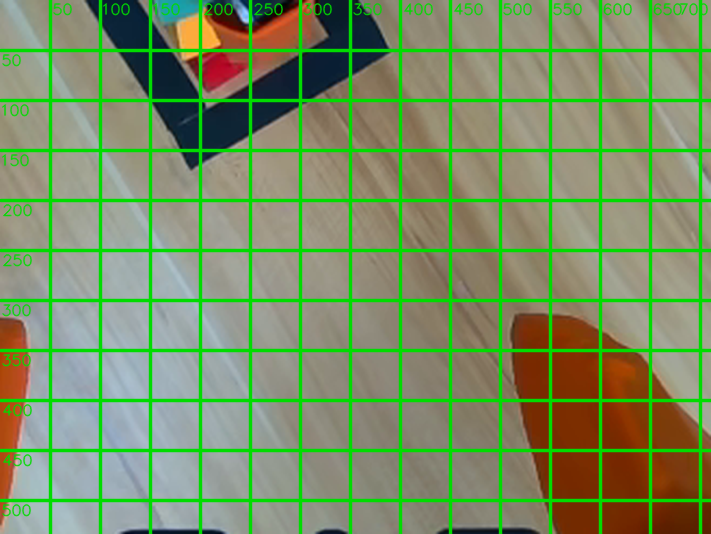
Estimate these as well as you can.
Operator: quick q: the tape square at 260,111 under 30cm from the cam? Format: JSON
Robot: {"estimate": false}
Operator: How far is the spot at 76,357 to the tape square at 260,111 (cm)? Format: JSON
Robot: {"estimate_cm": 13.4}
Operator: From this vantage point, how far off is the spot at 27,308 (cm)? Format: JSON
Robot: {"estimate_cm": 35.1}
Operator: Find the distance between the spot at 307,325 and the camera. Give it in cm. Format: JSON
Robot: {"estimate_cm": 36.5}
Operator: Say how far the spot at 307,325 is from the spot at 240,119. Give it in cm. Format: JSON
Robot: {"estimate_cm": 9.4}
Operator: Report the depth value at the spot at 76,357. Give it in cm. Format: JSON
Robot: {"estimate_cm": 35.2}
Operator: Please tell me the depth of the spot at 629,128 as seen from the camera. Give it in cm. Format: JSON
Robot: {"estimate_cm": 39.0}
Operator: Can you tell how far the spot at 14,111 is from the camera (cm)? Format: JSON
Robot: {"estimate_cm": 36.0}
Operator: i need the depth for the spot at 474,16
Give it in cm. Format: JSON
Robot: {"estimate_cm": 38.8}
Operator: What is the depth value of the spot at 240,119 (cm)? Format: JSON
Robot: {"estimate_cm": 37.1}
